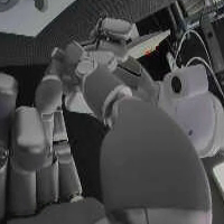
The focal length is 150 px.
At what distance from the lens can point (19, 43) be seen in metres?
0.28

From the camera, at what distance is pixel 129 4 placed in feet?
1.31

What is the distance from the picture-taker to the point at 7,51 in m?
0.28

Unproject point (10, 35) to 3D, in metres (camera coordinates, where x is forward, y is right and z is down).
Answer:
(0.232, -0.191, -0.122)

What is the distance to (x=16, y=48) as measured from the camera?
0.29 metres

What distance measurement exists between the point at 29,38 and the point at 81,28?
0.16 metres

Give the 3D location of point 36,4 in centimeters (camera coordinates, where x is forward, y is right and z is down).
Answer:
(18.1, -10.6, -13.0)

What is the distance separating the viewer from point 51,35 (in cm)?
34.5

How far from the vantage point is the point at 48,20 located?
10.65 inches

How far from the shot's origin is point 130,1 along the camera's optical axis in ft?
1.28

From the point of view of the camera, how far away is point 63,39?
0.41 m

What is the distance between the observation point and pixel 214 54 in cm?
100.2

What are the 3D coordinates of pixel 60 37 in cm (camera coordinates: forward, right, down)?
(38.5, -14.1, -16.9)
